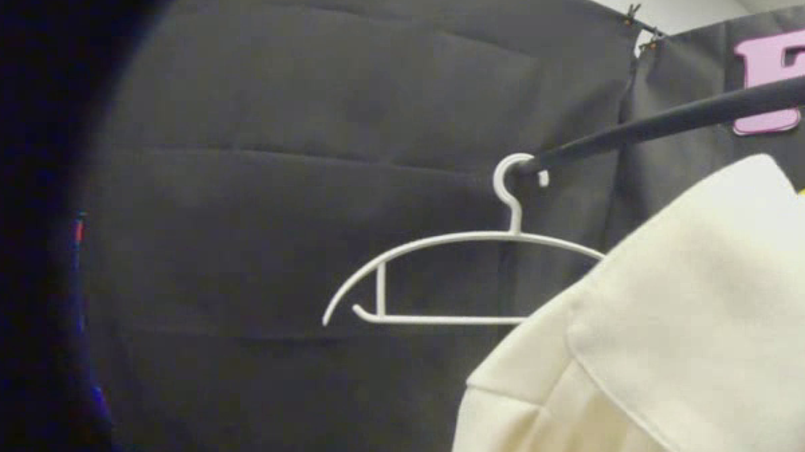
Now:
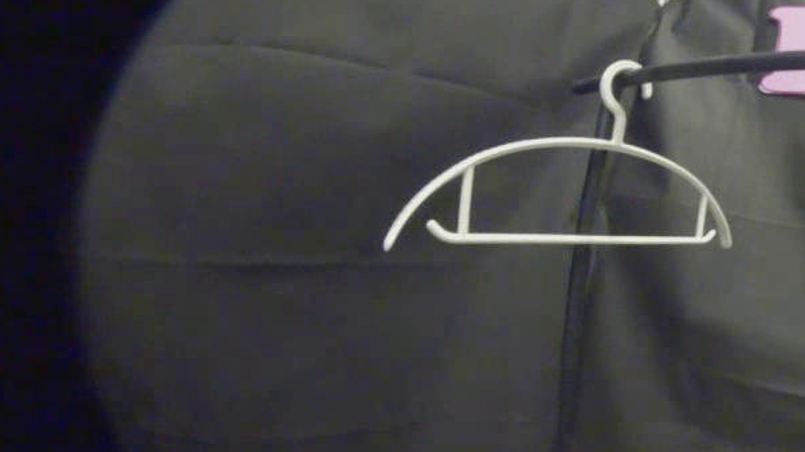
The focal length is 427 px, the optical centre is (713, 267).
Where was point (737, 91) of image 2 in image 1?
[712, 137]
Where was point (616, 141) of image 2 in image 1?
[514, 231]
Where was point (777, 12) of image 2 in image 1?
[742, 47]
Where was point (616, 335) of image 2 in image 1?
hidden
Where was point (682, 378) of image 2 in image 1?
hidden
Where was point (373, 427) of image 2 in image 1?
out of view
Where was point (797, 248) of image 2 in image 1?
hidden
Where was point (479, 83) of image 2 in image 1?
[458, 164]
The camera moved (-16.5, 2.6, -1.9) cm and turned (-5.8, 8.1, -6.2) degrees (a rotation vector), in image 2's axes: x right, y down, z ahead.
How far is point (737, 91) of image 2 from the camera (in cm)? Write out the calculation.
Match in image 1: (712, 137)
Lens distortion: too large to triangulate
Depth by eye: about 100.1 cm
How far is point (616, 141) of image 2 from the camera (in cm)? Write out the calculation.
Match in image 1: (514, 231)
Lens distortion: too large to triangulate
Depth by eye: about 40.9 cm
